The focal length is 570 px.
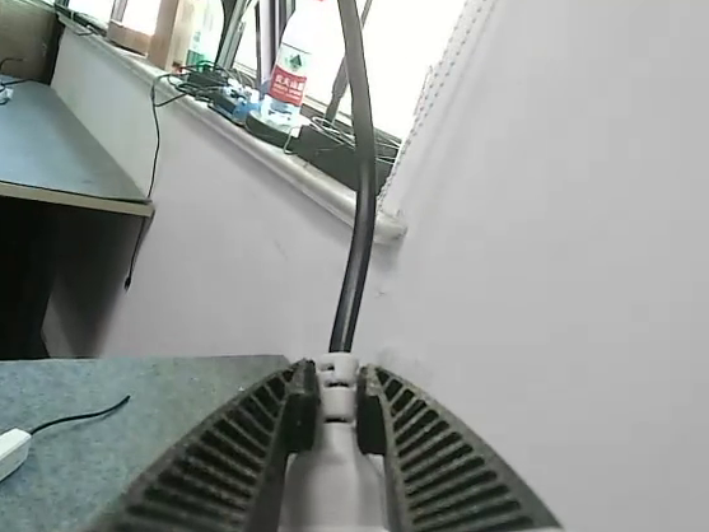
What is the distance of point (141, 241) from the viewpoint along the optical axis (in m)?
1.168

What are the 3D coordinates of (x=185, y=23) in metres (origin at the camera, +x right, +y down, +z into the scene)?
(-0.336, -0.483, 1.159)

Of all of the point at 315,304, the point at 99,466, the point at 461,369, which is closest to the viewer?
the point at 99,466

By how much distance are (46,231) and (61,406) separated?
0.970 metres

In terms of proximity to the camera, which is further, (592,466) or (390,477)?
(592,466)

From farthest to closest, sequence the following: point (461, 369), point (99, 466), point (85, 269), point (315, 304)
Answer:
point (85, 269), point (315, 304), point (461, 369), point (99, 466)

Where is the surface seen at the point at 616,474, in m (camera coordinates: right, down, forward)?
(0.224, 0.178, 0.486)

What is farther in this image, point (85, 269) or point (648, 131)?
point (85, 269)

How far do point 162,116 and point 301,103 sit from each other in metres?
0.375

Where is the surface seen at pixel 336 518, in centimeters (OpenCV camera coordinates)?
(-0.4, 5.1, 11.6)

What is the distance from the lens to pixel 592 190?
0.526m

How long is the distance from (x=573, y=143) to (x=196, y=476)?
1.753 ft

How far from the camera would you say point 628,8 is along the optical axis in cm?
52.5

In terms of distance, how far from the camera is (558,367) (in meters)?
0.534

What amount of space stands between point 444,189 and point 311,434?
0.560 m

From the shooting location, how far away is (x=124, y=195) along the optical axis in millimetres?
1097

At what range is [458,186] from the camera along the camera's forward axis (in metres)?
0.640

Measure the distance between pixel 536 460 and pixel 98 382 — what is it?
1.553ft

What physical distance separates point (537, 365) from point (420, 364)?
0.149 m

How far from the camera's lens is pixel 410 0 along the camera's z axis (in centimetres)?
80.0

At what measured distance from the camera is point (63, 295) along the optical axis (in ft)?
4.829

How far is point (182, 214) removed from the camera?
1058 mm
